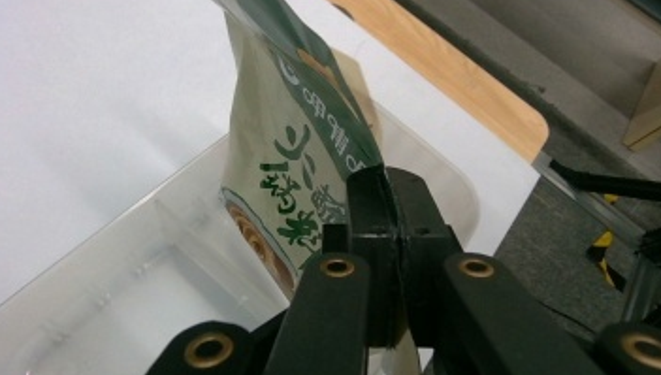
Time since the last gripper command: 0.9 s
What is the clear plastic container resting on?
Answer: The container is resting on a white surface on top of a table.
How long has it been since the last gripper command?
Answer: It has been 0.9 s since the last gripper command.
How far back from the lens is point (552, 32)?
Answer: I'd say 150.4 centimetres.
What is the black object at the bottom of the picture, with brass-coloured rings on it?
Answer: A robotic gripper
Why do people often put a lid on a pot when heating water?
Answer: A lid keeps heat in, so the water boils sooner.
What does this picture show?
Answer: A black gripper is holding a green and cream printed food packet over a clear plastic container on a white-topped table.
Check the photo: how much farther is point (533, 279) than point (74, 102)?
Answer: Around 76.4 centimetres deeper.
